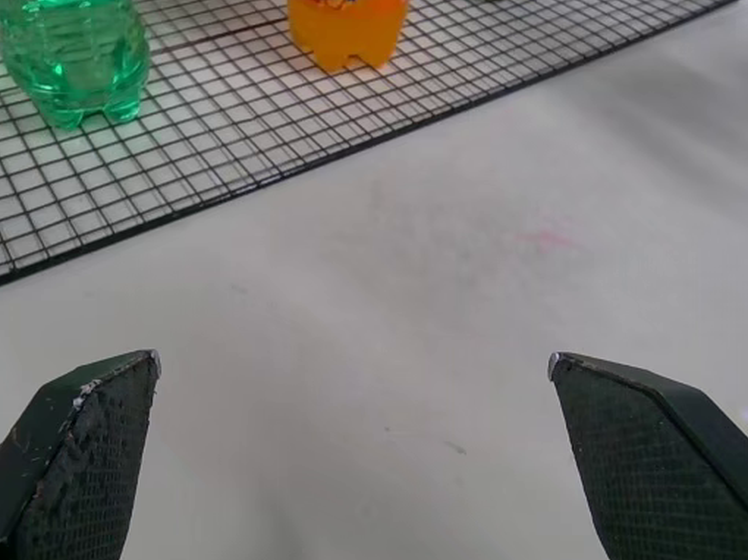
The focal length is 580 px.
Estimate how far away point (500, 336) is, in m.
0.203
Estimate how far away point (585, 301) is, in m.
0.215
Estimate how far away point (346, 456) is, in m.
0.172
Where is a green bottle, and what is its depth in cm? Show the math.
Pixel: (72, 34)
Endpoints: (2, 50), (148, 50)
Size in the image = 148 − 2 = 146 px
Physical size ≈ 6.0 cm
Depth = focal length × physical size / size in the image = 580 × 6.0 / 146 = 23.8 cm
